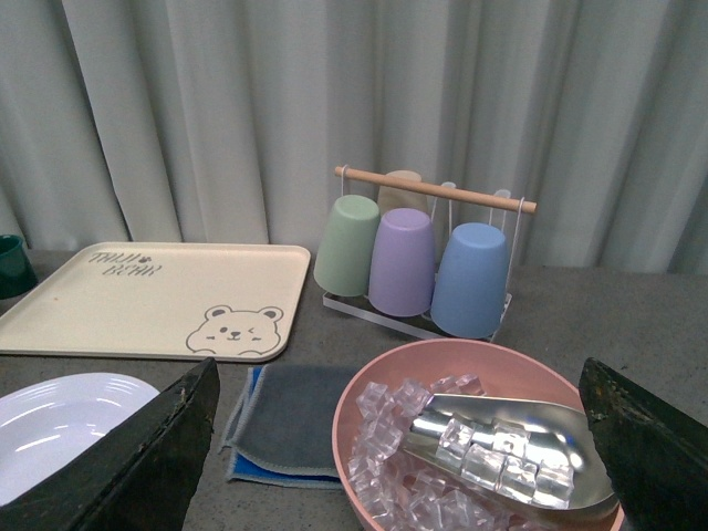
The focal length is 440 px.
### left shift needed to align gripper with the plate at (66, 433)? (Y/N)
Y

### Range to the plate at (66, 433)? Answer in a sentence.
I'd say 417 millimetres.

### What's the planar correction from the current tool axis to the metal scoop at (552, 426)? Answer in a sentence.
You'd move 132 millimetres to the right and 182 millimetres down.

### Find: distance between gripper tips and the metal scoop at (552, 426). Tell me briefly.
Approximately 264 millimetres.

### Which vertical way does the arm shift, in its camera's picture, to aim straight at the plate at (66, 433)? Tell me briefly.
Down, as the camera sees it.

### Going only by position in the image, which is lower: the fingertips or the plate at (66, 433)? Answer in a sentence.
In the image, the plate at (66, 433) appears lower than the fingertips.

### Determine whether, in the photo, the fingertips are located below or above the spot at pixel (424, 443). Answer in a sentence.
The fingertips appear above the spot at pixel (424, 443) in the photo.

